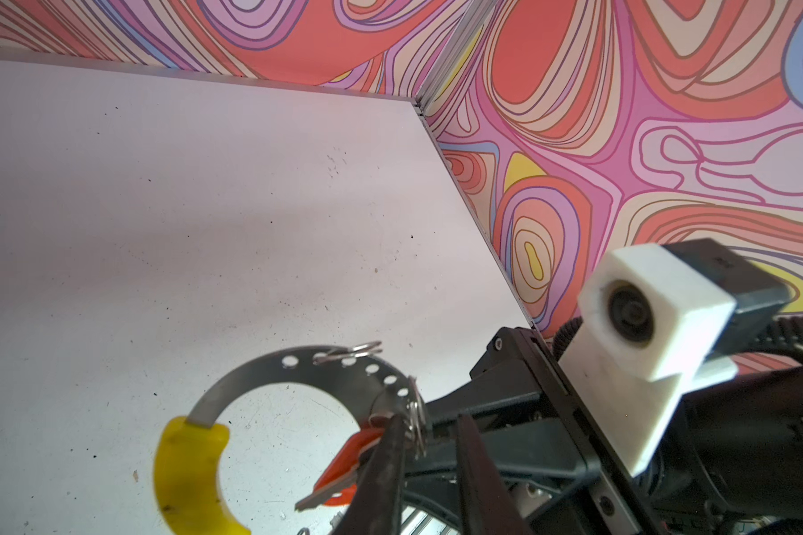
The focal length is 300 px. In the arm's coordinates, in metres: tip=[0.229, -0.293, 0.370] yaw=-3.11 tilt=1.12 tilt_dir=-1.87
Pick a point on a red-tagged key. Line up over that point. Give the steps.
Red-tagged key: pixel (348, 463)
Spot straight below the gripper: (255, 454)
Gap right in the image ≈ -0.014 m (as if seen from straight overhead; perspective puts the point's pixel right of the landing spot)
Gap up in the image ≈ -0.007 m
Image right, in the arm's axes = (cos(yaw), sin(yaw)) = (cos(-3.11), sin(-3.11)) = (-1.000, -0.032)
Image up, in the arm's axes = (-sin(yaw), cos(yaw)) = (0.032, -1.000)
Move = gap right * image right + gap up * image up = -0.014 * (-1.000, -0.032) + (-0.007) * (0.032, -1.000) = (0.014, 0.007) m
New position = tip + move = (0.229, -0.293) + (0.014, 0.007) = (0.243, -0.286) m
Distance to move = sqrt(0.014^2 + 0.007^2) = 0.016 m
Lined up before the move (within 0.02 m)? 0.016 < 0.02, so yes
